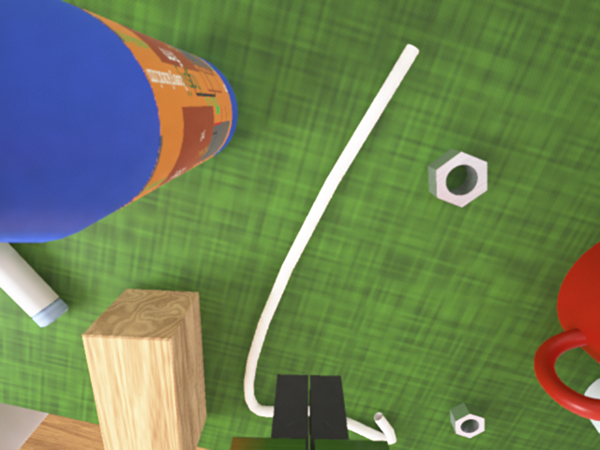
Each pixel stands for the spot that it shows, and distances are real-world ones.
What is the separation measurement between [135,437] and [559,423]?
0.29m

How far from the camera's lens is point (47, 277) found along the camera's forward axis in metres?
0.22

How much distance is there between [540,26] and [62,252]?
291mm

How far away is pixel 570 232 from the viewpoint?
0.669 feet

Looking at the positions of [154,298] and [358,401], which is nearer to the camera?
[154,298]

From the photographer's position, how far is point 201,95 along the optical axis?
0.409 feet

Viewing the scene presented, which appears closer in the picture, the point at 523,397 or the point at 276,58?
the point at 276,58

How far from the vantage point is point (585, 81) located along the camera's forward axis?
0.18 meters

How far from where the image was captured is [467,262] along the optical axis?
212 mm

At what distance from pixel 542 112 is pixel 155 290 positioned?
244 millimetres

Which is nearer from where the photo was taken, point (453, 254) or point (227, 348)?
point (453, 254)

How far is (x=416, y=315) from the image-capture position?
0.23m

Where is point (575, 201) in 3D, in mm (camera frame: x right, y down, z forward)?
(156, -14, 198)

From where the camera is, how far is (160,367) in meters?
0.18

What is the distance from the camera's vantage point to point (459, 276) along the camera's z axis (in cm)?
21.5

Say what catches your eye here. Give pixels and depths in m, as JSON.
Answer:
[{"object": "nut", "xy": [471, 181], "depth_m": 0.188}, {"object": "bottle", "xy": [96, 117], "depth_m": 0.066}, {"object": "block", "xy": [148, 370], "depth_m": 0.184}, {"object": "marker", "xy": [28, 288], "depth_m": 0.208}]

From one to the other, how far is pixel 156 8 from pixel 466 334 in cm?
25.9

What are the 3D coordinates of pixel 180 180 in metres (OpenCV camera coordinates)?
(-0.068, -0.025, 0.199)
